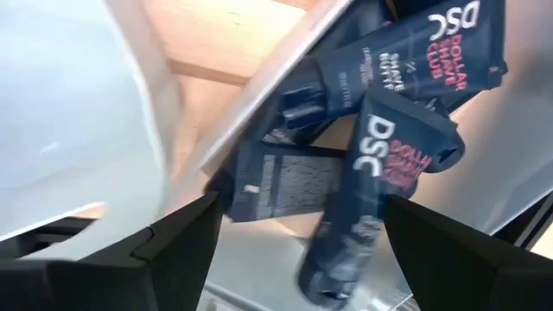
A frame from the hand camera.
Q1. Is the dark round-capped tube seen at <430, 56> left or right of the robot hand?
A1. Right.

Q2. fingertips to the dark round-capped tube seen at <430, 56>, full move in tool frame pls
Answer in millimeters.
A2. 52 millimeters to the right, 54 millimeters up, 25 millimeters forward.

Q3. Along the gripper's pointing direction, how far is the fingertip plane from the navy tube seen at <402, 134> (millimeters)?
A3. 13 millimeters.

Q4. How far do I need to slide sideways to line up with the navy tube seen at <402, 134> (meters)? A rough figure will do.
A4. 0.04 meters to the right.

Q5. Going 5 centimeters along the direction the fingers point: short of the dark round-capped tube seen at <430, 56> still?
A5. No.

